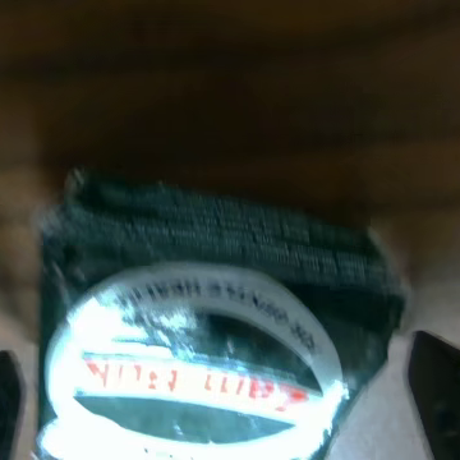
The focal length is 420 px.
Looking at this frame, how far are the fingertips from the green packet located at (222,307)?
Estimated at 0.029m.
